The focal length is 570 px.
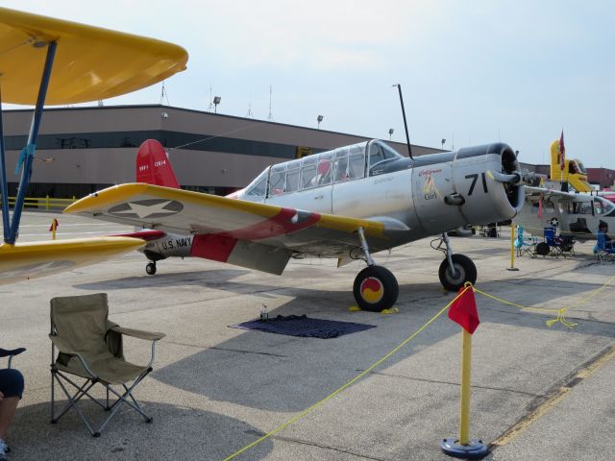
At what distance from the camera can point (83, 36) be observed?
4.05 metres

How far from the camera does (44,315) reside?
7.86m

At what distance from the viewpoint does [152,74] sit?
191 inches

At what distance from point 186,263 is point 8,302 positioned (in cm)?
685

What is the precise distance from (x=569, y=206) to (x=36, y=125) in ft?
65.6

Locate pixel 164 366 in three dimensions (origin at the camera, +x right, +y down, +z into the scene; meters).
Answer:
(-1.37, 1.31, 5.46)

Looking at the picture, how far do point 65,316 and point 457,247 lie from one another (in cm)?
2083

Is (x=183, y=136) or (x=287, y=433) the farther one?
(x=183, y=136)

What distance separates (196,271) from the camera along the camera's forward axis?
13719mm

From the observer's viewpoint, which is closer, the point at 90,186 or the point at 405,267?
the point at 405,267

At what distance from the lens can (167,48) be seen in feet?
14.4

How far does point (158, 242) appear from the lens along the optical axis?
12.3 m

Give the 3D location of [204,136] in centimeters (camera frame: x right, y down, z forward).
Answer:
(-789, -716, 4331)

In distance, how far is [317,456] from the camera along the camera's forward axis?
3.45 m

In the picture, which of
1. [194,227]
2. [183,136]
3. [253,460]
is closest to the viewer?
[253,460]

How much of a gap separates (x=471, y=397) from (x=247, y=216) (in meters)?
3.89

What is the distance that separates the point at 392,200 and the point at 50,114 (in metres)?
41.8

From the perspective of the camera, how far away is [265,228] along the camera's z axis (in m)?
8.12

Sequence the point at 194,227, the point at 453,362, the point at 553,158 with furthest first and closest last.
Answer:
the point at 553,158
the point at 194,227
the point at 453,362

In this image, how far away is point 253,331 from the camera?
7039mm

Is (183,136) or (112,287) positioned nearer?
(112,287)

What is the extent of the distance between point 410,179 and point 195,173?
35.6 meters

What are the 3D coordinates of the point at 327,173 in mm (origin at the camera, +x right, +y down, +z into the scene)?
(354, -1028, 10195)
